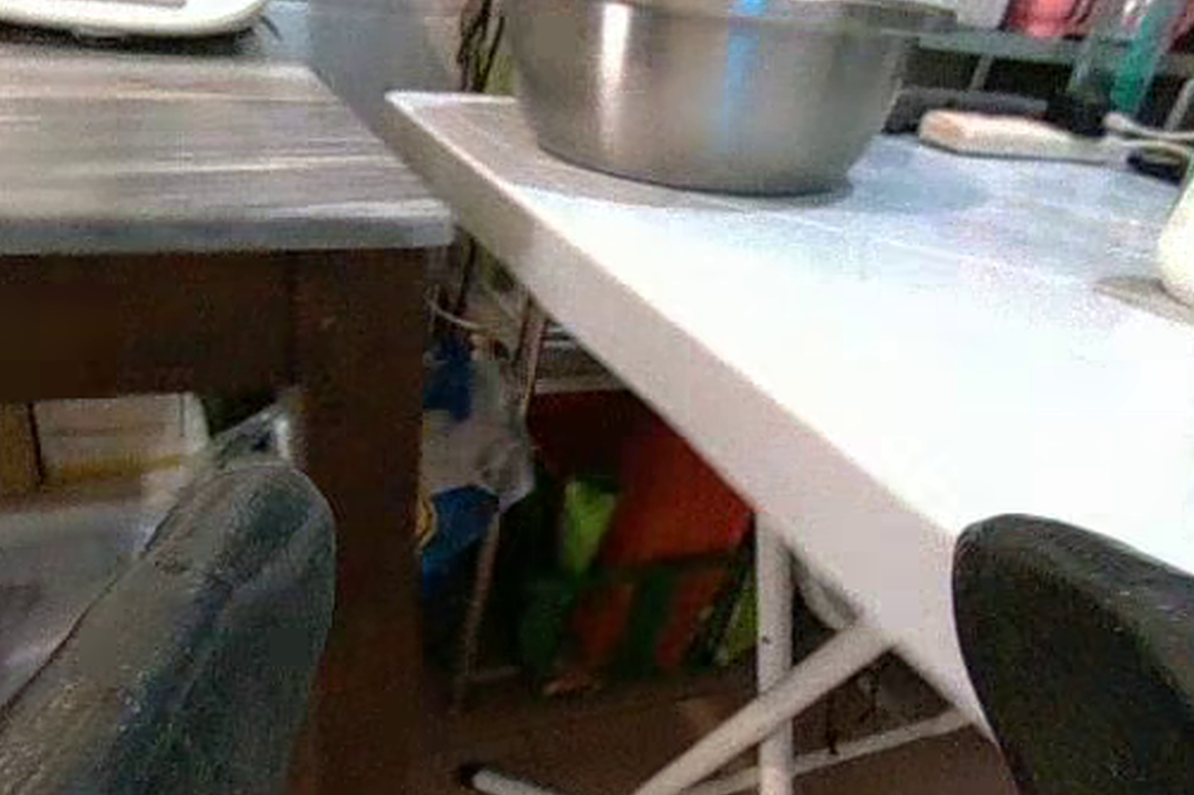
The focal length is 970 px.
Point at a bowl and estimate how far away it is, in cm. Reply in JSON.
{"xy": [674, 79], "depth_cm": 48.8}
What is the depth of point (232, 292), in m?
0.422
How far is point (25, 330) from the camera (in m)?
0.401
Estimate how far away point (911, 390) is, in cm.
31.5
